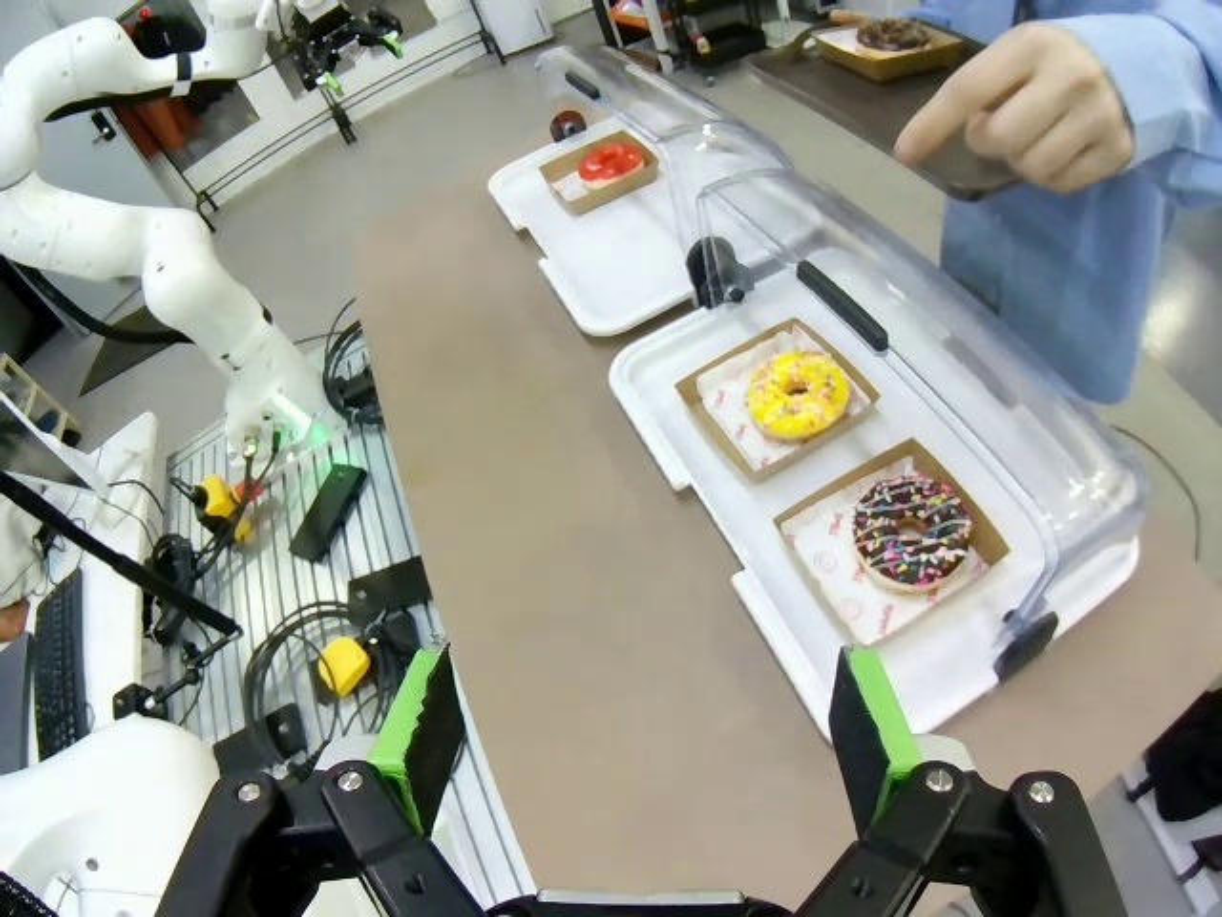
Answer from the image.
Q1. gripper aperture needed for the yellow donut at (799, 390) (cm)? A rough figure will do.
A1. roughly 9 cm

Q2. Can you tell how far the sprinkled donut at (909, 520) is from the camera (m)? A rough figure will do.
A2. Somewhere near 0.50 m.

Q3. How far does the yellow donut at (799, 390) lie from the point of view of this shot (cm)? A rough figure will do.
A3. That's 62 cm.

